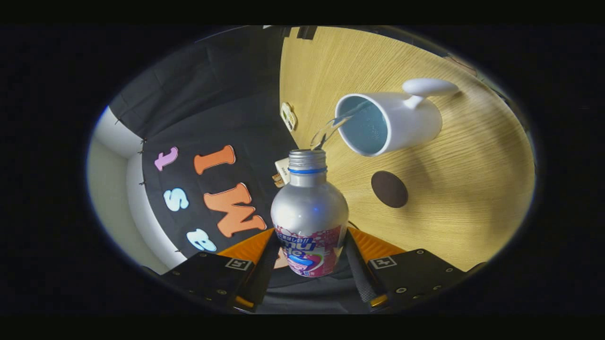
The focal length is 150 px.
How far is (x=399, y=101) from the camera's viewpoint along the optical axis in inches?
3.08

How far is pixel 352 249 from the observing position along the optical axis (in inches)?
4.06

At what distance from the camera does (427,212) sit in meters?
0.150

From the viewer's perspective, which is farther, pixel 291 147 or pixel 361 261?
pixel 291 147

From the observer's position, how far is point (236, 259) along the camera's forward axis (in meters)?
0.076

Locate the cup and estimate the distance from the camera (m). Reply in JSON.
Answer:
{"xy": [394, 120], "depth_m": 0.077}

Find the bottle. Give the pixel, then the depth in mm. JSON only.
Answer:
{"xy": [309, 214], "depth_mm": 99}

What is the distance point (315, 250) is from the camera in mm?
107

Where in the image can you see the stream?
[331,130]

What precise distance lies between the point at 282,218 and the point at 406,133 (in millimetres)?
110

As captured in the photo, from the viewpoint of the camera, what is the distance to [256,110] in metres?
0.722

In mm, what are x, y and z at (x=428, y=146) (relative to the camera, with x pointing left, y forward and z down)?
(-130, 122, -36)

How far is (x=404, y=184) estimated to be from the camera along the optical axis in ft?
0.589

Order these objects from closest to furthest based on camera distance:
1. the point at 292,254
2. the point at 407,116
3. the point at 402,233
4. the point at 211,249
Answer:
the point at 407,116 < the point at 292,254 < the point at 402,233 < the point at 211,249

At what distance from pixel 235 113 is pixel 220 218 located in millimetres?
623

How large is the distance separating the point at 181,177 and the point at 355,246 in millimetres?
863

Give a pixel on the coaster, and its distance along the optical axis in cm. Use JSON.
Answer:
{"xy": [389, 188], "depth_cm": 21.5}

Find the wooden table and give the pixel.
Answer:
(473,198)

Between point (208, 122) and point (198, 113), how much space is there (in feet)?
0.389

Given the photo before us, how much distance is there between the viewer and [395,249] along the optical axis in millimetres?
87

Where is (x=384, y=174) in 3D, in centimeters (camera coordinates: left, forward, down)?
(-12.0, 21.6, -0.4)

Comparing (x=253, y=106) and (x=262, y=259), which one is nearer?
(x=262, y=259)
